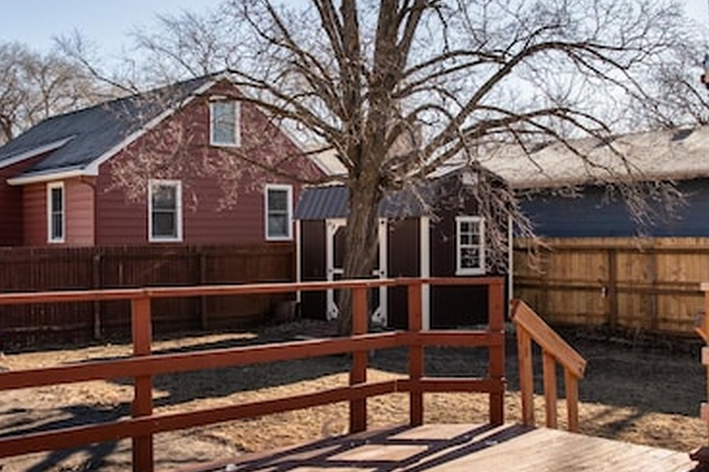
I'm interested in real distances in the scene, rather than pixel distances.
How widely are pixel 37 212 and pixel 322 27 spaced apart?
9591 mm

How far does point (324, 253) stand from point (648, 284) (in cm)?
622

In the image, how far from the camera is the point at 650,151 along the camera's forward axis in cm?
1632

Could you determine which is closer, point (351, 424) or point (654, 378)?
point (351, 424)

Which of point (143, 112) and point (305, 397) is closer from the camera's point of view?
point (305, 397)

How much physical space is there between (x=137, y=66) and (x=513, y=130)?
584cm

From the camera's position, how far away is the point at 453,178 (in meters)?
14.2

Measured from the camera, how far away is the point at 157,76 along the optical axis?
12273 mm

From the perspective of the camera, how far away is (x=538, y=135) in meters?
12.5

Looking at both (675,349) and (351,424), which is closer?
(351,424)

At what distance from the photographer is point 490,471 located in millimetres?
4598

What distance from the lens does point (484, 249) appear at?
14.3 meters

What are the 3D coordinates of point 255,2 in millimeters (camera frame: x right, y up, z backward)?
(-1591, 3722, -12662)

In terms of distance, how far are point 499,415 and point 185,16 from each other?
8552 mm

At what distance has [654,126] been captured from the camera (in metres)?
12.1

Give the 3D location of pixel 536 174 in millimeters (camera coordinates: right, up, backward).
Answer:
(3803, 1291, -16830)

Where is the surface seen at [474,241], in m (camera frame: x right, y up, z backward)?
(2.25, -0.11, -14.98)

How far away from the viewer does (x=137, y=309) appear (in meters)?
4.23

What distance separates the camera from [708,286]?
4613 mm

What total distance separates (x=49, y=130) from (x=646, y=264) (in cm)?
1680

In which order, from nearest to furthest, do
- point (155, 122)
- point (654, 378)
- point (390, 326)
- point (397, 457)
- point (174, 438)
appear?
point (397, 457) → point (174, 438) → point (654, 378) → point (155, 122) → point (390, 326)

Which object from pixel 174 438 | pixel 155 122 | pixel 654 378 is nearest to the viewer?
pixel 174 438

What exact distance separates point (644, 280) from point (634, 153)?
4086mm
